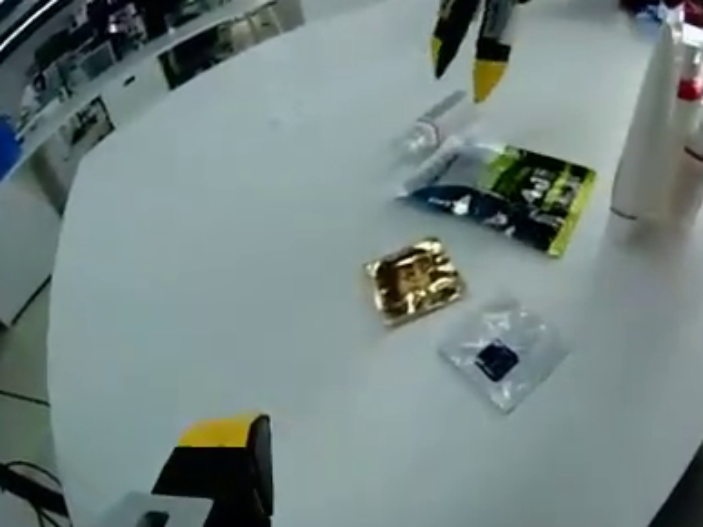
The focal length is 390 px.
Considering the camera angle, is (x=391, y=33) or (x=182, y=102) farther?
(x=182, y=102)

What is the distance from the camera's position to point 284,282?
1.049 ft

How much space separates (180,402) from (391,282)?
7.78 inches

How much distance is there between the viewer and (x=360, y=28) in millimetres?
794

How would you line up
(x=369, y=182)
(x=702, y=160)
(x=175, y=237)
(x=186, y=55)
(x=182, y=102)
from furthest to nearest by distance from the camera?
(x=186, y=55) > (x=182, y=102) > (x=175, y=237) > (x=369, y=182) > (x=702, y=160)

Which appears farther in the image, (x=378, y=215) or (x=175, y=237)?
(x=175, y=237)

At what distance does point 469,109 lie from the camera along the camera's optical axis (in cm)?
42.1

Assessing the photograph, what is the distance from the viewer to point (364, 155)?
1.340 ft

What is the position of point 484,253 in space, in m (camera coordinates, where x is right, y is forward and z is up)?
(0.101, 0.280, 0.008)

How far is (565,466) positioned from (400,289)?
16.6 centimetres

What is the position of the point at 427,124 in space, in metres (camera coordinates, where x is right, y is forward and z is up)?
(0.073, 0.373, 0.143)

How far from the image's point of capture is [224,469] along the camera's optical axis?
0.08m

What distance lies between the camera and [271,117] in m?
0.55

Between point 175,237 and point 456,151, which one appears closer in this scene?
point 456,151

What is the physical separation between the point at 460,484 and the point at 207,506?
162mm

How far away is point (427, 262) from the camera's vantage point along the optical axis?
28.9 cm

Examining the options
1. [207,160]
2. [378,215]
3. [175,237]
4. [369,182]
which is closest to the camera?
[378,215]

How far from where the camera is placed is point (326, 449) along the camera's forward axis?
22.2 centimetres

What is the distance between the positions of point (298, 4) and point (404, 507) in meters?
2.86

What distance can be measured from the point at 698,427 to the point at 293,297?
30.4 centimetres

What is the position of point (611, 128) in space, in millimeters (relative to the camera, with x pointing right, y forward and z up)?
(282, 341, 157)

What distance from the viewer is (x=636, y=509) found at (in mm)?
135

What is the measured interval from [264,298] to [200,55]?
321.0 centimetres
